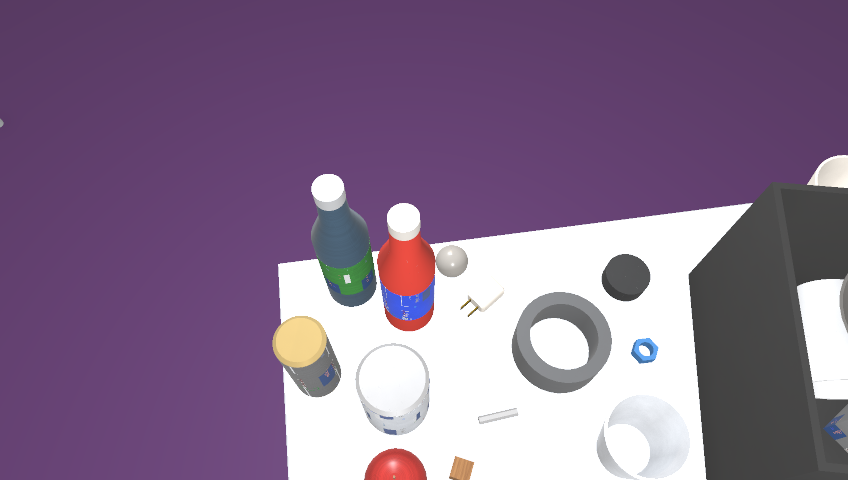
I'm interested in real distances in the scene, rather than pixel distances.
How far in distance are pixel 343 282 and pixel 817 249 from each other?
51.9 cm

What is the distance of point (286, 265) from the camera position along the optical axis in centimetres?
82.1

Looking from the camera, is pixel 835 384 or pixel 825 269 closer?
pixel 835 384

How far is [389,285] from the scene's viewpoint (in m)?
0.67

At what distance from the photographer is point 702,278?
76.8 cm

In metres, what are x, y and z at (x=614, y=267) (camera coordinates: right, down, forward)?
(0.231, 0.033, 0.794)

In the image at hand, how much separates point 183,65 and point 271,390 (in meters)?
1.10

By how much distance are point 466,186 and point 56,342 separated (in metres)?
1.16

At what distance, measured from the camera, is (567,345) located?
77.4cm

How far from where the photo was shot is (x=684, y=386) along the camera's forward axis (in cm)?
75.2

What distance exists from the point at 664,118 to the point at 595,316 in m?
1.42

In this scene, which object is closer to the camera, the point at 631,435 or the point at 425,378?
the point at 425,378

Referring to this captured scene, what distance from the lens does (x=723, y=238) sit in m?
0.72

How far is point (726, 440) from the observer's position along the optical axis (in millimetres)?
667

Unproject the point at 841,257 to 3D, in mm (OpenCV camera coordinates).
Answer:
(461, 19, 723)

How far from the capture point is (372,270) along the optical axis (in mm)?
753

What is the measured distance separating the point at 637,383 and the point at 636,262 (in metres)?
0.14

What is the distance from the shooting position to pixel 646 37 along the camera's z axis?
212.2 cm

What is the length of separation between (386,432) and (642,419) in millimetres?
277

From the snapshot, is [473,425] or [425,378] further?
[473,425]

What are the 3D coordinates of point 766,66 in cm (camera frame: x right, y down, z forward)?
(108.2, -54.8, 206.7)
